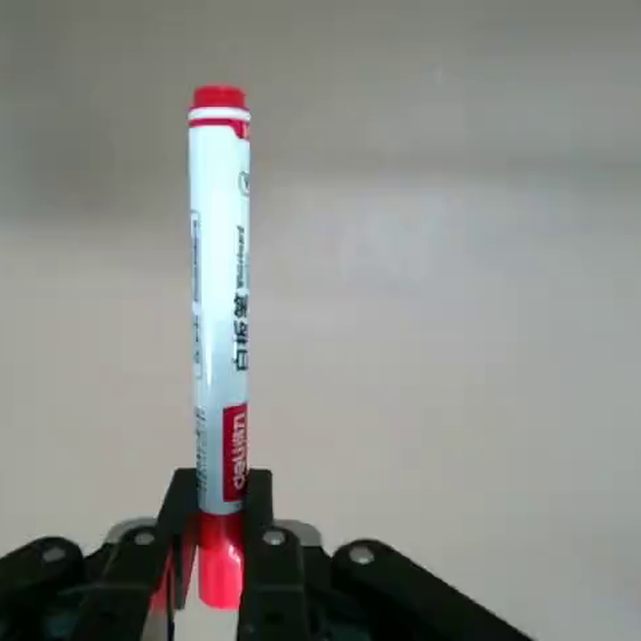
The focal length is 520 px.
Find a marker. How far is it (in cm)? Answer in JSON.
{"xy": [218, 119], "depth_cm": 11.2}
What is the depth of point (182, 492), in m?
0.133
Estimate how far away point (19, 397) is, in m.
0.358
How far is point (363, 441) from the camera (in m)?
0.392
